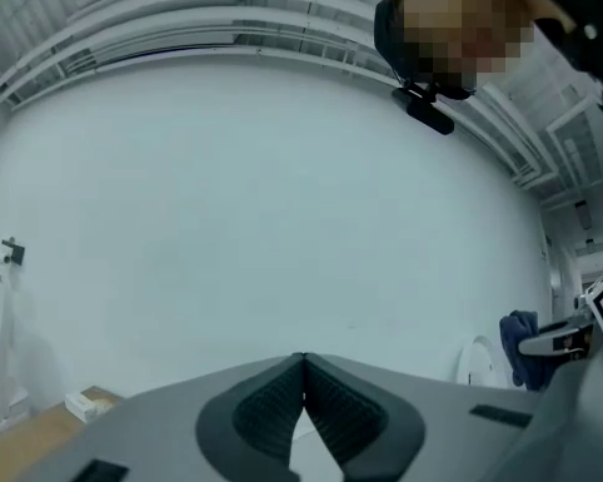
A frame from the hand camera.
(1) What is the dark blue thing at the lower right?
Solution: A bunched-up piece of cloth, it seems
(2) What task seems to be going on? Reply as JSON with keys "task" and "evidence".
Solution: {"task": "unclear", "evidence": "the gripper holds nothing and mostly faces a blank wall"}
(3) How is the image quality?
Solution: The image is somewhat soft and hazy, with a wide-angle distortion.
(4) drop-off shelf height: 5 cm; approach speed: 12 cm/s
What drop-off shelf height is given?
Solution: The drop-off shelf height is given as 5 cm.
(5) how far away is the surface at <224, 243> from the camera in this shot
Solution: 24.7 inches.
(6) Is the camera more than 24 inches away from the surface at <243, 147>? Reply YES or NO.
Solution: YES.
